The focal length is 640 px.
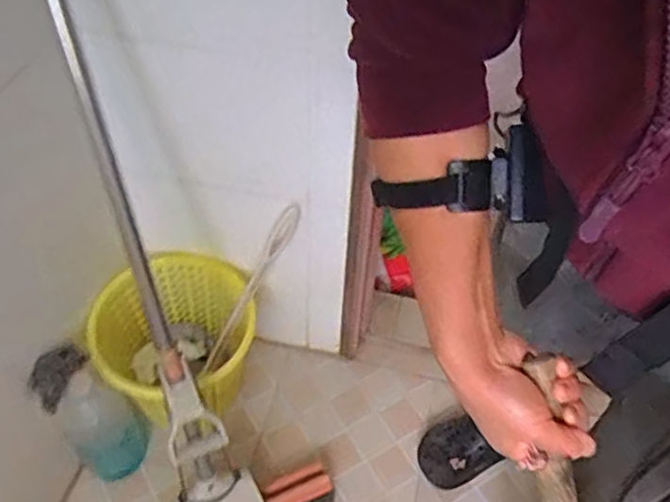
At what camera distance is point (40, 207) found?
0.96 meters

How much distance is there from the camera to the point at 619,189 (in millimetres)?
232

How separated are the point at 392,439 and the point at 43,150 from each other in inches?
29.92

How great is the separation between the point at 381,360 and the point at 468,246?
0.86 metres

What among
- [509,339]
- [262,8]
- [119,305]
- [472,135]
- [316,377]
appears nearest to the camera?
[472,135]

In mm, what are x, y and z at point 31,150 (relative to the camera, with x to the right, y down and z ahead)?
(-414, -137, 878)

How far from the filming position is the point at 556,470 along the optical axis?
1.569ft

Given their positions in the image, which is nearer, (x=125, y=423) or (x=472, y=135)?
(x=472, y=135)

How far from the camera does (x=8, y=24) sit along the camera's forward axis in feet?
2.34

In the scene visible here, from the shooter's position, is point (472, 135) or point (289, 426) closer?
point (472, 135)

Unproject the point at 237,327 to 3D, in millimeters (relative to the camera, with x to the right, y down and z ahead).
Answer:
(-162, 127, 1066)

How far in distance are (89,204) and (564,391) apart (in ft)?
2.60

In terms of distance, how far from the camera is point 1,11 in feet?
2.28

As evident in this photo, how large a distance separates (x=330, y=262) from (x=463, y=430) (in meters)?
0.37

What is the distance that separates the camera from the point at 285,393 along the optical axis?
1.24m

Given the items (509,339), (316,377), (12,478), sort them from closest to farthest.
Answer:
1. (509,339)
2. (12,478)
3. (316,377)

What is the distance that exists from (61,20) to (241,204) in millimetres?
380

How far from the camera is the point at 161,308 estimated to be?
1.20m

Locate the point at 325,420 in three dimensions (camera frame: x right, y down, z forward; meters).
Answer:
(-0.018, 0.315, 1.198)

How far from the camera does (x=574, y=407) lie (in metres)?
0.48

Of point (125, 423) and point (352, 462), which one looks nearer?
point (125, 423)

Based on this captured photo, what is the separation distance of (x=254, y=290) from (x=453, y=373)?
63.2 centimetres

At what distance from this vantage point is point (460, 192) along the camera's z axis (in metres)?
0.42
